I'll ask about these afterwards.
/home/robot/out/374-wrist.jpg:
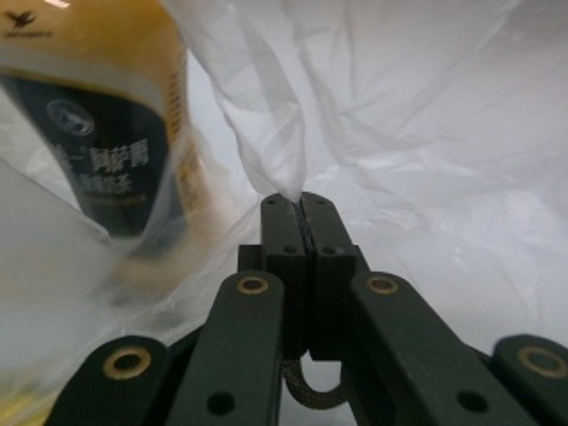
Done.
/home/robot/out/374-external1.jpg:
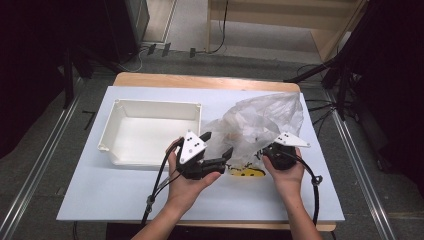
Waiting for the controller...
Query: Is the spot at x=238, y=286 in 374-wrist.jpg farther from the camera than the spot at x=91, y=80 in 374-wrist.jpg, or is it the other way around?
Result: The spot at x=91, y=80 in 374-wrist.jpg
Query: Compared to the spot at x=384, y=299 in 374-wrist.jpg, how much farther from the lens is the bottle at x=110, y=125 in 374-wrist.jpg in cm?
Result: 4.7 centimetres
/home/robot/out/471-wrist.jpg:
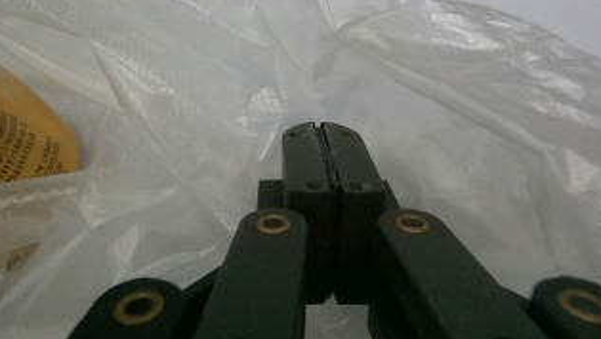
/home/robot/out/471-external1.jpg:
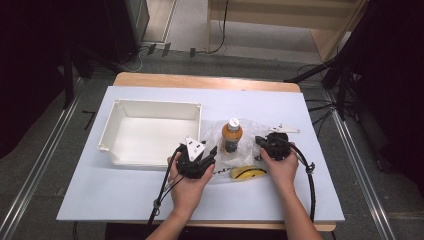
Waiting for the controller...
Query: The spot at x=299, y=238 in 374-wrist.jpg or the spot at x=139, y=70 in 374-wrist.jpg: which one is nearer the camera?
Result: The spot at x=299, y=238 in 374-wrist.jpg
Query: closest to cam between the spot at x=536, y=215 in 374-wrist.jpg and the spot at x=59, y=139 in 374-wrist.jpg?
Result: The spot at x=59, y=139 in 374-wrist.jpg
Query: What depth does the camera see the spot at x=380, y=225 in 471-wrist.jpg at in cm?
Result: 7.3 centimetres
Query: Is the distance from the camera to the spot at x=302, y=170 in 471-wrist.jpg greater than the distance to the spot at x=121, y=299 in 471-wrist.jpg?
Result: Yes
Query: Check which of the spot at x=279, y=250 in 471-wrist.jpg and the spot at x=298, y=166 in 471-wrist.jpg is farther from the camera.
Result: The spot at x=298, y=166 in 471-wrist.jpg
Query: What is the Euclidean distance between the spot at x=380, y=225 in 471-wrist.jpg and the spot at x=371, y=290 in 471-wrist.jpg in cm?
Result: 1.5 centimetres
